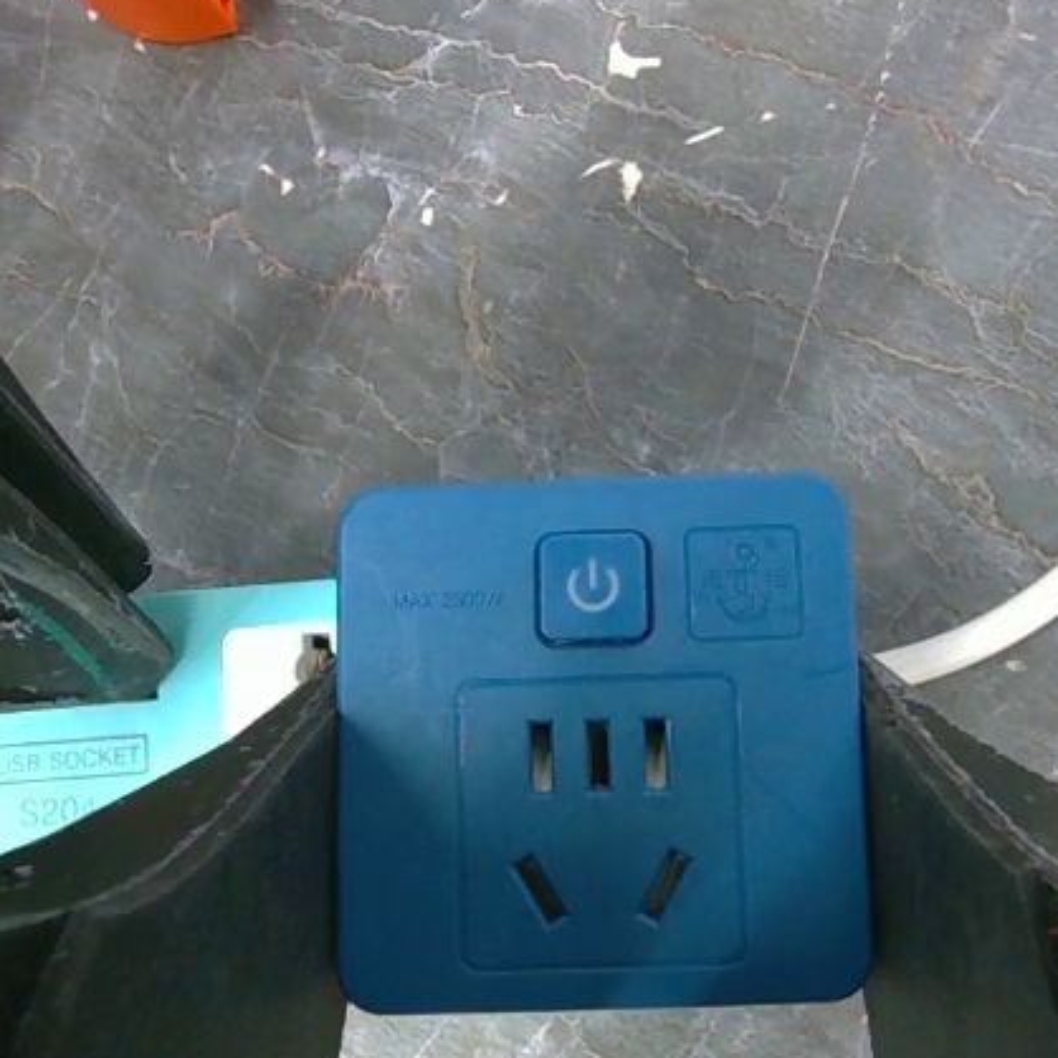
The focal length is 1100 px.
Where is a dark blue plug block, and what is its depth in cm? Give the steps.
Location: (603, 839)
Edge pixels: (589, 483), (606, 1006)
Size in pixels = √((606 - 589)² + (1006 - 483)²) = 523 px
Physical size ≈ 5.7 cm
Distance = focal length · physical size / size in pixels = 1100 · 5.7 / 523 = 12.0 cm
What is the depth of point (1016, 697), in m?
0.207
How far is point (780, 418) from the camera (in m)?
0.215
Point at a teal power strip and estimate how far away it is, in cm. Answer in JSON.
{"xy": [8, 775], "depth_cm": 19.0}
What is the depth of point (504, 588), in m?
0.122
